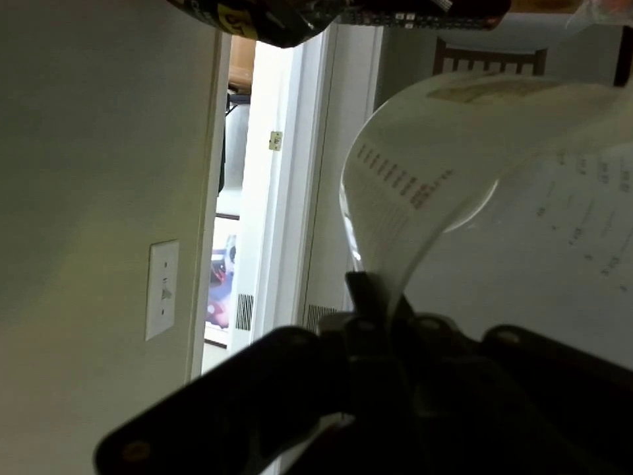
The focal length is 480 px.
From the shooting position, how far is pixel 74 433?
0.434 m

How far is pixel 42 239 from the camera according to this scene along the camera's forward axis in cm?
36.7

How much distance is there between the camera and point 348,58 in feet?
6.282

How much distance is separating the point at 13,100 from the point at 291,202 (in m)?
1.502

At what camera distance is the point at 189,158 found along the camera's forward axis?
0.558 m

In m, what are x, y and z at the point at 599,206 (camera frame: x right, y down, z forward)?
(0.109, -0.012, 0.195)

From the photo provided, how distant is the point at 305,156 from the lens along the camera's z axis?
1823 mm

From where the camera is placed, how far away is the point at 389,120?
17.8 cm

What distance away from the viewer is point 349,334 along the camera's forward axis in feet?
0.410

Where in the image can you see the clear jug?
(572,256)

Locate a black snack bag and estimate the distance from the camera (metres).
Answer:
(279, 26), 0.385 metres

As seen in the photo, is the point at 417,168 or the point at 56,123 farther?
the point at 56,123

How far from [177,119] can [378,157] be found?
408 mm

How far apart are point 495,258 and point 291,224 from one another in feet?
5.300

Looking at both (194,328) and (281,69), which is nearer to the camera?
(194,328)

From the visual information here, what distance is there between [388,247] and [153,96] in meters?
0.409

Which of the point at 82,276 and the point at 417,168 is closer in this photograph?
the point at 417,168

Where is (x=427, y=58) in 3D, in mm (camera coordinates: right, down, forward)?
(465, -756, 2082)

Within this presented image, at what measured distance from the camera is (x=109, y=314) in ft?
1.494
